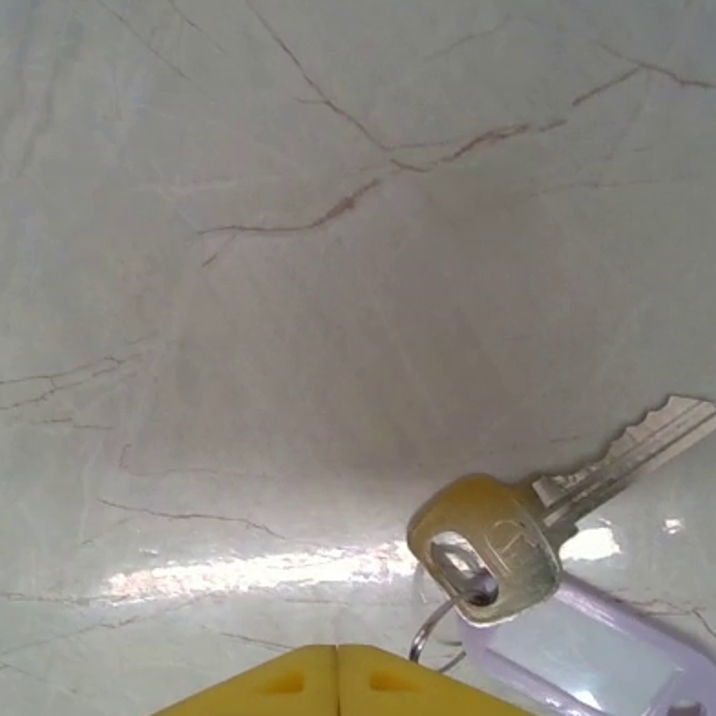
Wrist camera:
- To put the keys at x=539, y=521 dead centre, is aiming the camera a bit more to the right the correct fix?
- Yes.
- If the image were mistakenly rotated a full 360 degrees, which side of centre would the pale lilac tag at x=594, y=667 land on, right or left?
- Right.
- In a left-right flipped copy of this image, is the pale lilac tag at x=594, y=667 to the left or right of the gripper?
- Left.
